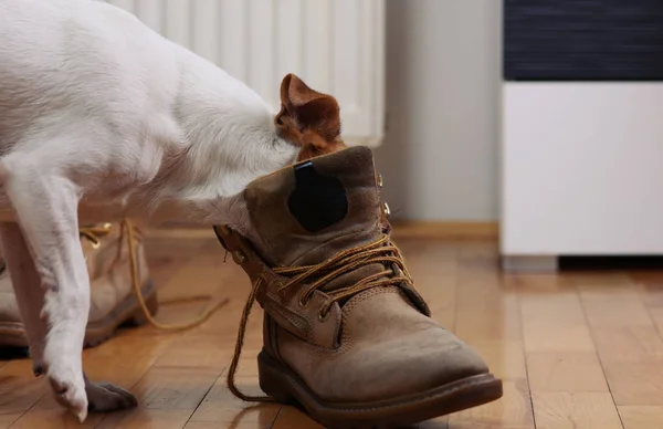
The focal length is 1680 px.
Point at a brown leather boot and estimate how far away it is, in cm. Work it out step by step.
Position in the image: (346, 304)
Edge pixels: (269, 176), (414, 421)
Size in pixels = sqrt((414 - 269)^2 + (421 - 176)^2) = 285 px
Physical size ≈ 24.2 cm
Depth = focal length * physical size / size in pixels = 1680 * 24.2 / 285 = 142.7 cm
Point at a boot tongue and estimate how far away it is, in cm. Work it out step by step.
Position in the image: (318, 211)
Edge pixels: (259, 233), (377, 188)
Size in pixels = sqrt((377 - 259)^2 + (233 - 188)^2) = 126 px
Physical size ≈ 10.8 cm
Depth = focal length * physical size / size in pixels = 1680 * 10.8 / 126 = 144.0 cm
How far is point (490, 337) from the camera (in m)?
1.754
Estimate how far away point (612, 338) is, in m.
1.743
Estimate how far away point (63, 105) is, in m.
1.390
